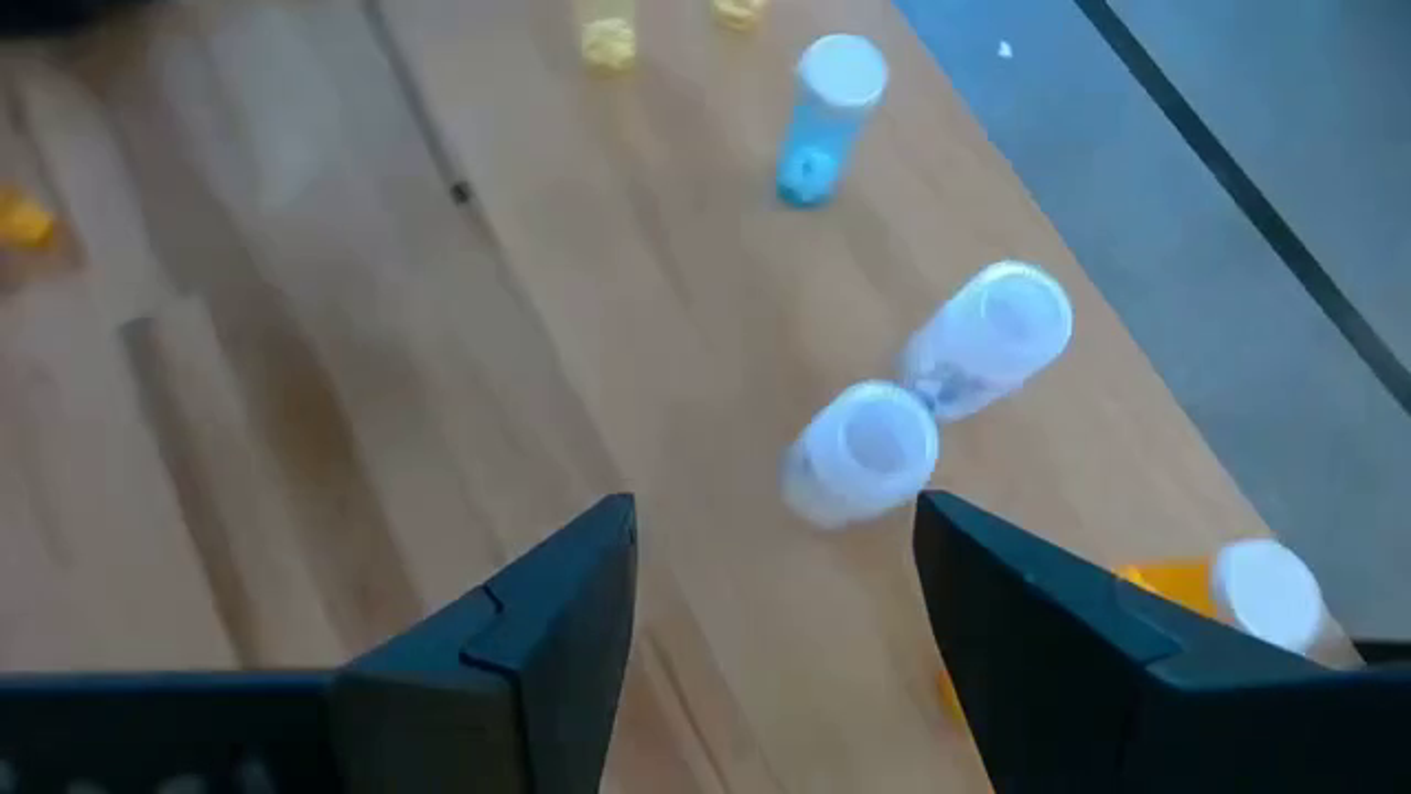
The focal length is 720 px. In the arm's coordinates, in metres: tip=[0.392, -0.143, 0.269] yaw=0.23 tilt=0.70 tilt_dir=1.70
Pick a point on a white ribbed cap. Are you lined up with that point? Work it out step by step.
White ribbed cap: pixel (1266, 592)
Going straight down, the gripper lands at: (719, 587)
Gap right in the picture ~ 0.137 m
Gap up in the picture ~ -0.004 m
Picture right, in the arm's axes = (cos(yaw), sin(yaw)) = (cos(0.23), sin(0.23)) = (0.974, 0.228)
Picture up, in the arm's axes = (-sin(yaw), cos(yaw)) = (-0.228, 0.974)
Move = gap right * picture right + gap up * picture up = 0.137 * (0.974, 0.228) + (-0.004) * (-0.228, 0.974) = (0.134, 0.027) m
Target = tip + move = (0.392, -0.143) + (0.134, 0.027) = (0.526, -0.116) m
Distance to move = sqrt(0.134**2 + 0.027**2) = 0.137 m
Lined up (within 0.02 m)? 0.137 >= 0.02, so no
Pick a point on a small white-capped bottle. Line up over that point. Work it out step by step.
Small white-capped bottle: pixel (997, 334)
Going straight down, the gripper lands at: (719, 587)
Gap right in the picture ~ 0.071 m
Gap up in the picture ~ 0.063 m
Picture right, in the arm's axes = (cos(yaw), sin(yaw)) = (cos(0.23), sin(0.23)) = (0.974, 0.228)
Picture up, in the arm's axes = (-sin(yaw), cos(yaw)) = (-0.228, 0.974)
Move = gap right * picture right + gap up * picture up = 0.071 * (0.974, 0.228) + 0.063 * (-0.228, 0.974) = (0.055, 0.078) m
Target = tip + move = (0.392, -0.143) + (0.055, 0.078) = (0.447, -0.065) m
Distance to move = sqrt(0.055**2 + 0.078**2) = 0.095 m
Lined up already (within 0.02 m)? 0.095 >= 0.02, so no
